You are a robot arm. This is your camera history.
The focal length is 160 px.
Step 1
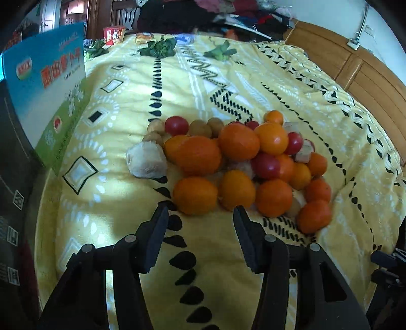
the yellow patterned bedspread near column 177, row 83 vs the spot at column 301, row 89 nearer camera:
yellow patterned bedspread near column 177, row 83
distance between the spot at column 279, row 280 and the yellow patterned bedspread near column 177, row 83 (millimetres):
317
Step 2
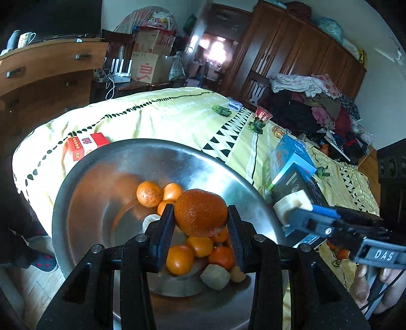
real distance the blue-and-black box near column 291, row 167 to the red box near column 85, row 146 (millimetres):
445
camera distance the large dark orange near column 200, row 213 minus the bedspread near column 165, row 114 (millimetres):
-450
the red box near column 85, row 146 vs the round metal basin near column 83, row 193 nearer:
round metal basin
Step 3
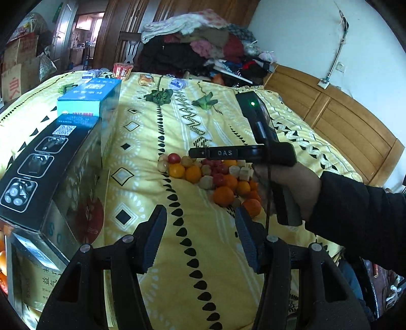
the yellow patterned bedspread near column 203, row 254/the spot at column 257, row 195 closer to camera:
yellow patterned bedspread near column 203, row 254
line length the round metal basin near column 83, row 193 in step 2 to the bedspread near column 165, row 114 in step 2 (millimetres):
481
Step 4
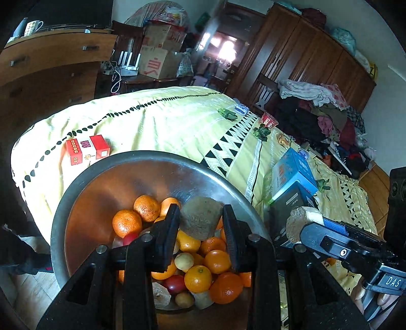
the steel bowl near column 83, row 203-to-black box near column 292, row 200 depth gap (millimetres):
154
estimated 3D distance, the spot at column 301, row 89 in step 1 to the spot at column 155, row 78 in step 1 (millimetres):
540
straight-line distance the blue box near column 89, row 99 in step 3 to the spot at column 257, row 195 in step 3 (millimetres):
369
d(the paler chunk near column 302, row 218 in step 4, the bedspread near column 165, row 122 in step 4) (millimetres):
482
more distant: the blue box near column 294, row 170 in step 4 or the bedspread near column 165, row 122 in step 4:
bedspread
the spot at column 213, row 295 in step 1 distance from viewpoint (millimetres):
87
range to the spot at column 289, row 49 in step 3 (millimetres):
1024
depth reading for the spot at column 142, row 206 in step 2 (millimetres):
224
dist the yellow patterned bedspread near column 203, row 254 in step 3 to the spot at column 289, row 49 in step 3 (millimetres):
1777
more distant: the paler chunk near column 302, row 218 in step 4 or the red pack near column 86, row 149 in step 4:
red pack
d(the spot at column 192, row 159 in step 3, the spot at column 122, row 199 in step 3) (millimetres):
197
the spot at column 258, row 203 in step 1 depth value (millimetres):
146
